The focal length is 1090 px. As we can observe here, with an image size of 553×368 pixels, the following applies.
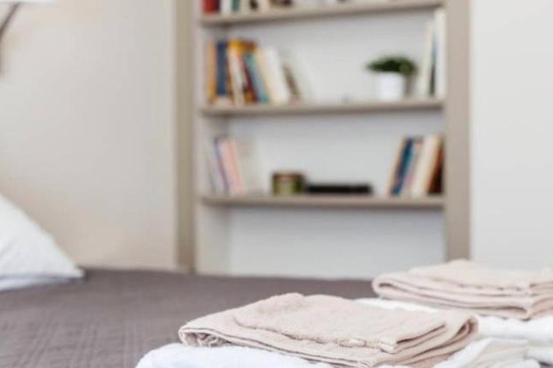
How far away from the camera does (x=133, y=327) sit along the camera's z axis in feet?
5.40

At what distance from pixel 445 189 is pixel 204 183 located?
0.86 metres

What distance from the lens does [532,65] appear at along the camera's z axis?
3183 mm

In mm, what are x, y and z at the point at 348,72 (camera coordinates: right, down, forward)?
(239, -370, 3637)

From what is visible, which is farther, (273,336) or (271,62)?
(271,62)

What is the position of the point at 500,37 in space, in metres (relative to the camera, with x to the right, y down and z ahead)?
(0.67, -0.43, 3.23)

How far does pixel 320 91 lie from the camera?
3.69m

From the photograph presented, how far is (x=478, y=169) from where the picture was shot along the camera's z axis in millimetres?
3268

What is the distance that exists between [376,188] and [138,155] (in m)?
0.78

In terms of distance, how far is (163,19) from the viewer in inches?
145

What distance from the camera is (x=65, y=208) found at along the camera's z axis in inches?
127

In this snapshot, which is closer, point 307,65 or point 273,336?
point 273,336

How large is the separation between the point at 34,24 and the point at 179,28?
704mm

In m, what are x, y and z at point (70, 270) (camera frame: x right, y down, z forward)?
(-0.43, 0.18, 2.28)

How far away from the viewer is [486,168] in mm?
3254

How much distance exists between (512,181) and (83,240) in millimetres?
1289

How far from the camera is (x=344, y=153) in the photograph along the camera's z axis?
3.65 metres

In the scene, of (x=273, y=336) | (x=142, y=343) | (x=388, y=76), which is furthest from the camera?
(x=388, y=76)

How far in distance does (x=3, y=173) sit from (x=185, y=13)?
3.24ft

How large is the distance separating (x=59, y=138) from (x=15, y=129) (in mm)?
199

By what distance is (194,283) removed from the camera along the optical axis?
2.30 m

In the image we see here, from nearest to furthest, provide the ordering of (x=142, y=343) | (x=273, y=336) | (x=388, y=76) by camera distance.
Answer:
1. (x=273, y=336)
2. (x=142, y=343)
3. (x=388, y=76)
